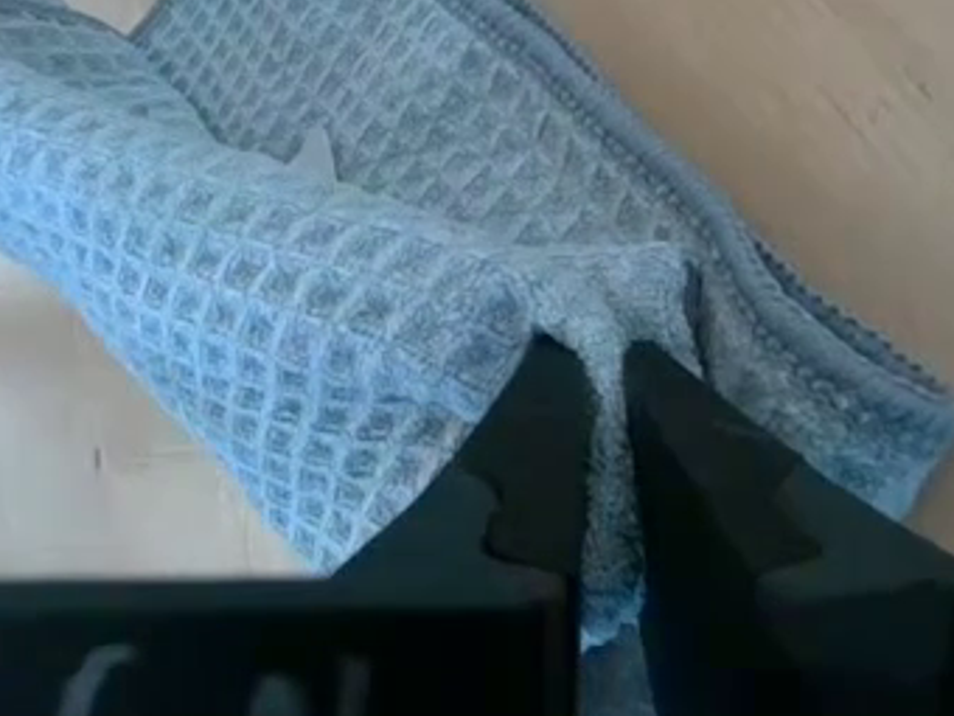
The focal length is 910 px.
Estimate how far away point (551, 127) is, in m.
0.151
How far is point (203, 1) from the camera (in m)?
0.217
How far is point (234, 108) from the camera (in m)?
0.204
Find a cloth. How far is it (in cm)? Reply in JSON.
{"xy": [321, 299], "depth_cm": 12.6}
